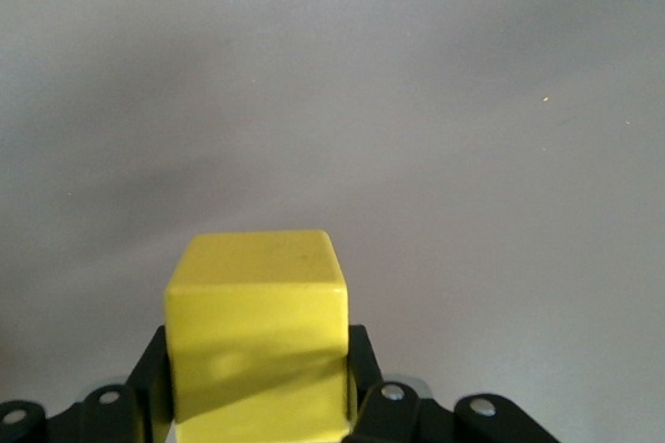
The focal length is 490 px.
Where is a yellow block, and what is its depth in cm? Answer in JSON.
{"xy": [256, 301], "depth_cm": 13.2}
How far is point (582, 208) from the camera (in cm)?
48.2
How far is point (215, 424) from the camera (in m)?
0.136
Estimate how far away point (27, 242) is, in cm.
41.8
